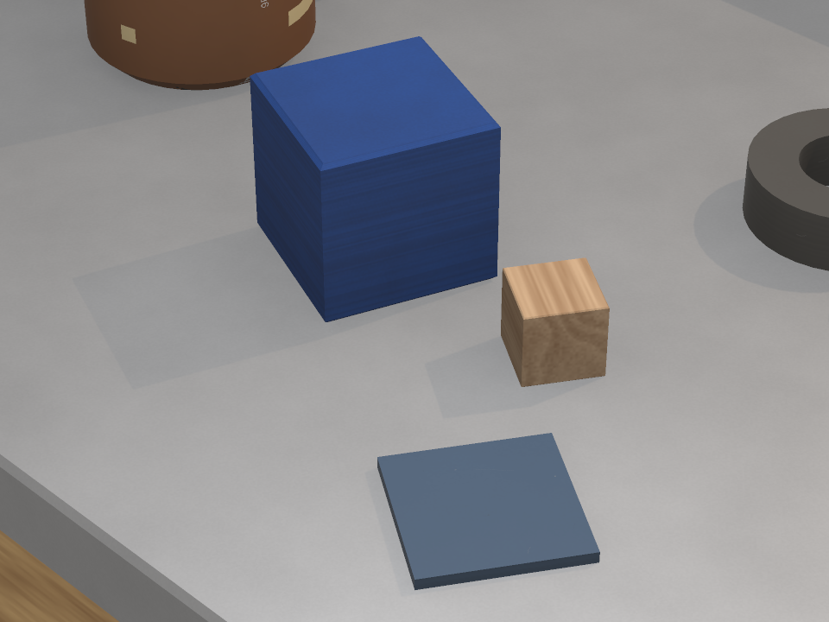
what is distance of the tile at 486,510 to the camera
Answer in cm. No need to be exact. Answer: I'd estimate 60 centimeters.
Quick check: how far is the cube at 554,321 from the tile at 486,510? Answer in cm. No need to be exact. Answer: My estimate is 6 centimeters.
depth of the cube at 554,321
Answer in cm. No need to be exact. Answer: Depth: 63 centimeters.
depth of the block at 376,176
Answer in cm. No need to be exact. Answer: Maybe 65 centimeters.
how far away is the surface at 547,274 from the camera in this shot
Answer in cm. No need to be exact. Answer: The depth is 65 centimeters.
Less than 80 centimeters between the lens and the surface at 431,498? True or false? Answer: True.
